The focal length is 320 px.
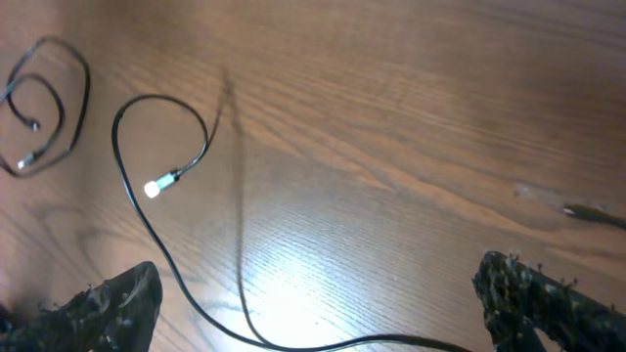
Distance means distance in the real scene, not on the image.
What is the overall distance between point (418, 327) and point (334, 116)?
229 mm

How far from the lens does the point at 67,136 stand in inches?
18.32

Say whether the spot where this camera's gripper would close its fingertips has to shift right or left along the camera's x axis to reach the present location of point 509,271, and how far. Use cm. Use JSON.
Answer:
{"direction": "right", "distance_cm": 5.1}

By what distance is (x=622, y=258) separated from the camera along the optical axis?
0.867 feet

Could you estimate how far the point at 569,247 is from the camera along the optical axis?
0.275 meters

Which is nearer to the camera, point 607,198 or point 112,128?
point 607,198

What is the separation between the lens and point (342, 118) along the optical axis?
34.5cm

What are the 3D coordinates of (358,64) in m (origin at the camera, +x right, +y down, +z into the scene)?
(0.053, -0.120, 0.345)

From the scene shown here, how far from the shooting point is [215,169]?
0.386m

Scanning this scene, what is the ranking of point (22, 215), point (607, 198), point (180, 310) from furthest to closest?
point (22, 215), point (180, 310), point (607, 198)

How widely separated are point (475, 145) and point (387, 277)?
155 mm

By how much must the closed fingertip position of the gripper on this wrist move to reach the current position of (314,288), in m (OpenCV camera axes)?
(0.005, 0.088, 0.244)

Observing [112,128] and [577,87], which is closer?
[577,87]

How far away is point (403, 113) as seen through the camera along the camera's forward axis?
12.85 inches

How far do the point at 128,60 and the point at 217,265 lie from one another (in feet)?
1.026

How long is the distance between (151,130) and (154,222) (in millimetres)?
121

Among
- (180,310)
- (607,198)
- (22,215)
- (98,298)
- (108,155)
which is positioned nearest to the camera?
(98,298)

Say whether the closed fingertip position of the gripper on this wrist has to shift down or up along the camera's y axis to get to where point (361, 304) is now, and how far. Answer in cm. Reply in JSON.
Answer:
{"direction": "down", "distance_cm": 9.8}

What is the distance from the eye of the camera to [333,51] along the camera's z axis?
0.354 meters

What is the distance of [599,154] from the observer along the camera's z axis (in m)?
0.275

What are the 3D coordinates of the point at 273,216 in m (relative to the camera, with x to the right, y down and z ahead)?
(-0.041, 0.048, 0.359)

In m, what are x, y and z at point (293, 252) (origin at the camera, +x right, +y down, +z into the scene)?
(-0.018, 0.086, 0.349)

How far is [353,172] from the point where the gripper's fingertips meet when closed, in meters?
0.249

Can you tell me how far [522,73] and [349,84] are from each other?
0.542 ft

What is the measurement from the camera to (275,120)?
0.368m

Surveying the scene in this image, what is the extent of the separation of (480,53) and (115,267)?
1.650 ft

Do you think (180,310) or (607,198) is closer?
(607,198)
